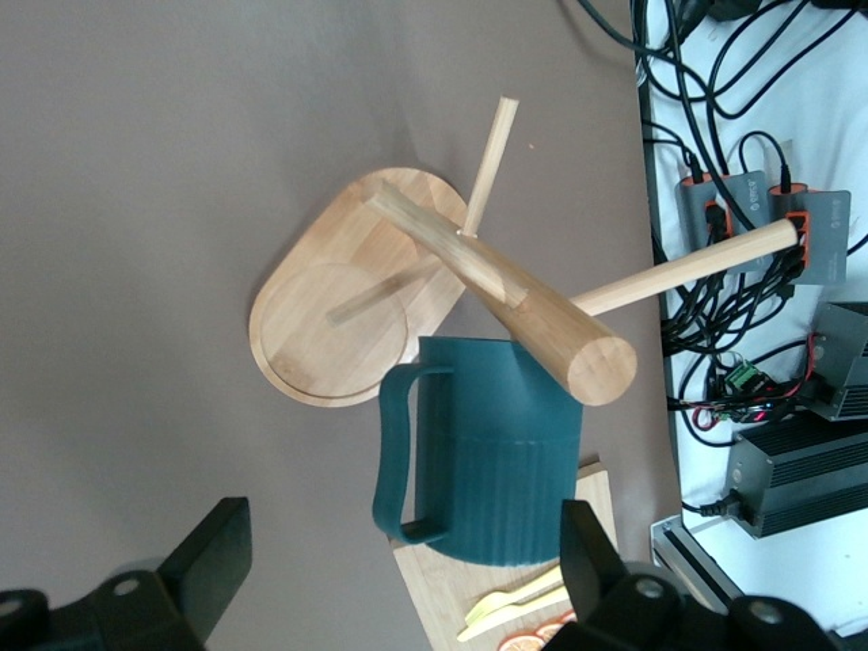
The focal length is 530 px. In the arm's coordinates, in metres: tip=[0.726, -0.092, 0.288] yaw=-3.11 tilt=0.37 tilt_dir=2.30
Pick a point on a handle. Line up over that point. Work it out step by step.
Handle: at (396, 461)
Going straight down, the gripper lands at: (377, 429)
Gap right in the picture ≈ 0.007 m
Gap up in the picture ≈ -0.012 m
Picture right, in the arm's axes = (cos(yaw), sin(yaw)) = (cos(-3.11), sin(-3.11)) = (-1.000, -0.032)
Picture up, in the arm's axes = (-sin(yaw), cos(yaw)) = (0.032, -1.000)
Move = gap right × picture right + gap up × picture up = 0.007 × (-1.000, -0.032) + (-0.012) × (0.032, -1.000) = (-0.007, 0.012) m
Goal = tip + move = (0.726, -0.092) + (-0.007, 0.012) = (0.719, -0.080) m
Length of the move = √((-0.007)² + 0.012²) = 0.014 m
Lined up before moving (within 0.02 m)? 0.014 < 0.02, so yes
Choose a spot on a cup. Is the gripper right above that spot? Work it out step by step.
Cup: at (497, 456)
Going straight down, the gripper lands at: (377, 429)
Gap right in the picture ≈ 0.047 m
Gap up in the picture ≈ -0.009 m
Picture right, in the arm's axes = (cos(yaw), sin(yaw)) = (cos(-3.11), sin(-3.11)) = (-1.000, -0.032)
Picture up, in the arm's axes = (-sin(yaw), cos(yaw)) = (0.032, -1.000)
Move = gap right × picture right + gap up × picture up = 0.047 × (-1.000, -0.032) + (-0.009) × (0.032, -1.000) = (-0.047, 0.007) m
Goal = tip + move = (0.726, -0.092) + (-0.047, 0.007) = (0.679, -0.085) m
Length of the move = √((-0.047)² + 0.007²) = 0.048 m
Lined up (within 0.02 m)? 0.048 ≥ 0.02, so no
